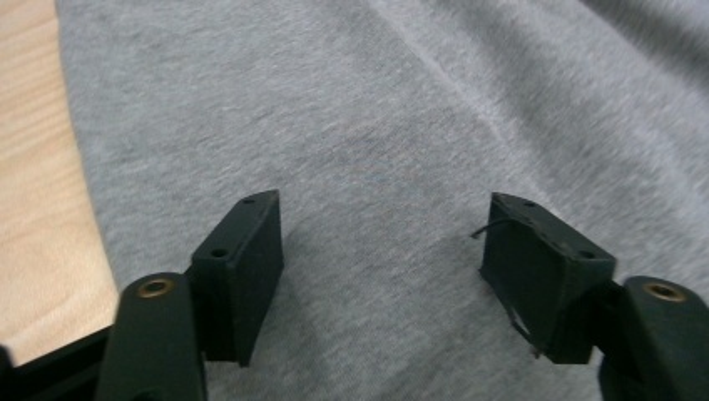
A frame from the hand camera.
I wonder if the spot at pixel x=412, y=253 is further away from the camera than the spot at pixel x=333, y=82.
No.
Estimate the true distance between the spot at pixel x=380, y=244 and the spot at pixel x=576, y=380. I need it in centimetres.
5.8 cm.
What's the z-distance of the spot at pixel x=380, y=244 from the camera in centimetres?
10.9 cm.
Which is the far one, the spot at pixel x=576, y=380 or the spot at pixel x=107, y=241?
The spot at pixel x=107, y=241.
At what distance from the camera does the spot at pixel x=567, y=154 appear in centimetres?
12.3 cm.
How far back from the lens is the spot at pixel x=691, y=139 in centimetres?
12.7 cm.
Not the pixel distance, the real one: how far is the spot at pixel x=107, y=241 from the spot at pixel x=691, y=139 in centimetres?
19.4 cm.
